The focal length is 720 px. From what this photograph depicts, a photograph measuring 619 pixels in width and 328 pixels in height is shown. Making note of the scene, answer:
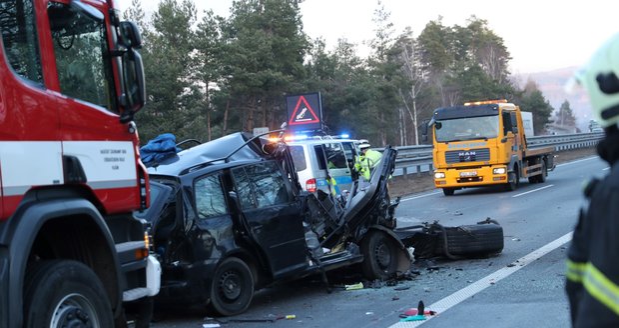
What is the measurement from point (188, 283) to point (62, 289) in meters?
2.20

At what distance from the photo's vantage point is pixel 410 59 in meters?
77.2

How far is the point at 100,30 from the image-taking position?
568 centimetres

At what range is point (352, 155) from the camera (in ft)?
53.2

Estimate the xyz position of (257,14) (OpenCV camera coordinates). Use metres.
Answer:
(-3.37, -9.60, 46.62)

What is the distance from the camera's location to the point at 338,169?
15.6 meters

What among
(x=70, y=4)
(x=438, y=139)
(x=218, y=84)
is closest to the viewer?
(x=70, y=4)

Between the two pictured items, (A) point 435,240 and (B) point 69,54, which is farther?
(A) point 435,240

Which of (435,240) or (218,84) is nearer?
(435,240)

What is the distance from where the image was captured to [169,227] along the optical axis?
6992mm

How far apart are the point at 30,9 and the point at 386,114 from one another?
61.3 metres

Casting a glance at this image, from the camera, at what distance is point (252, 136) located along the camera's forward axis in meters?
8.48

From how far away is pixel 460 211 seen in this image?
17.1 m

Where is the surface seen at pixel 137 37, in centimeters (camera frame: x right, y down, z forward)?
(-134, -98, 564)

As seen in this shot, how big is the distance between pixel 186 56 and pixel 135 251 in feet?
126

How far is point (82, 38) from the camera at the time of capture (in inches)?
217

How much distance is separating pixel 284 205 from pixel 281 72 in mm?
35715

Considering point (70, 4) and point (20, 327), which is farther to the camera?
point (70, 4)

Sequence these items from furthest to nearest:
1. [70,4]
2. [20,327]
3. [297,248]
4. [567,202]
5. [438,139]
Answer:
[438,139]
[567,202]
[297,248]
[70,4]
[20,327]

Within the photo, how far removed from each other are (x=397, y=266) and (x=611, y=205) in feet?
24.7

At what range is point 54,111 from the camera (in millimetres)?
4961

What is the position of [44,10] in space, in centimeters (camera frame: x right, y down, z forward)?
(-187, -108, 512)

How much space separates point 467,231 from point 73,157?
6.23 meters
